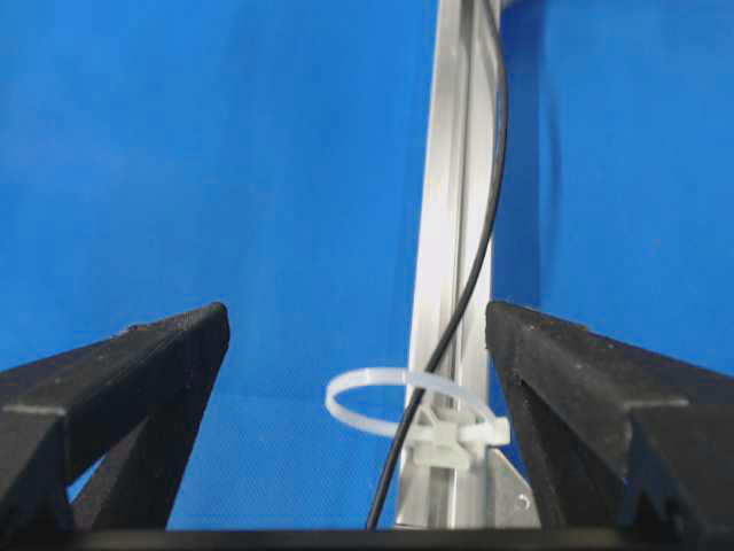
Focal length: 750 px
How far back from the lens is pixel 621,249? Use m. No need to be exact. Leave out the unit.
0.32

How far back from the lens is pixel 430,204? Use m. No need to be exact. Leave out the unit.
0.31

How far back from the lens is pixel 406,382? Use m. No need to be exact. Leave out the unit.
0.21

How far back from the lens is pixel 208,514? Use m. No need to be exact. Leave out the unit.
0.28

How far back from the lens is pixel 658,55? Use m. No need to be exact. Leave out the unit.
0.38

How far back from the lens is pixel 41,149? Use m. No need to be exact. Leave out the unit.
0.37

